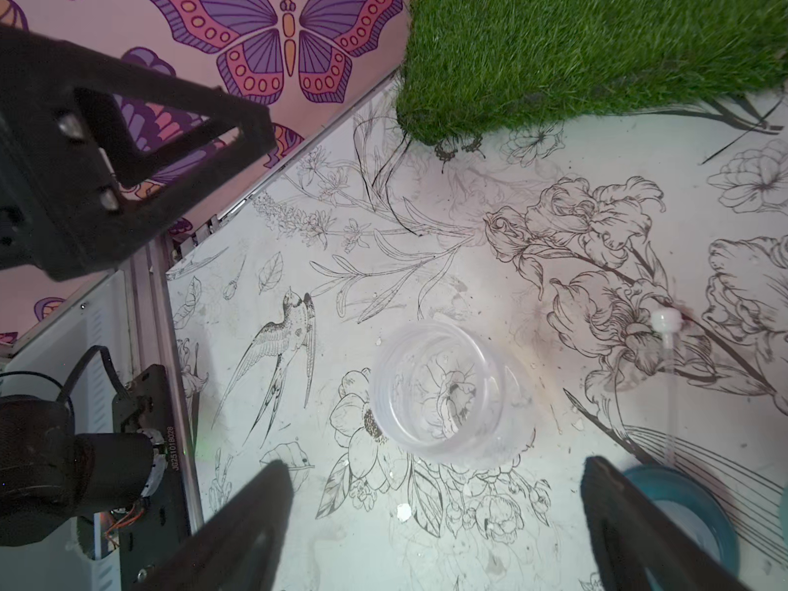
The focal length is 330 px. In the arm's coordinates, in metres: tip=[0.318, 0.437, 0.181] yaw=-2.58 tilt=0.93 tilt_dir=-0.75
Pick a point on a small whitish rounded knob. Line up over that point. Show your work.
Small whitish rounded knob: at (665, 318)
Going straight down, the gripper lands at: (510, 462)
Offset right in the picture ≈ 0.112 m
Offset up in the picture ≈ 0.084 m
Picture right, in the arm's axes = (cos(yaw), sin(yaw)) = (cos(-2.58), sin(-2.58)) = (-0.846, -0.533)
Picture up, in the arm's axes = (-sin(yaw), cos(yaw)) = (0.533, -0.846)
Move = offset right * picture right + offset up * picture up = 0.112 * (-0.846, -0.533) + 0.084 * (0.533, -0.846) = (-0.050, -0.131) m
New position = tip + move = (0.318, 0.437) + (-0.050, -0.131) = (0.268, 0.306) m
Distance to move = sqrt((-0.050)^2 + (-0.131)^2) = 0.140 m
Lined up already (within 0.02 m)? 0.140 >= 0.02, so no
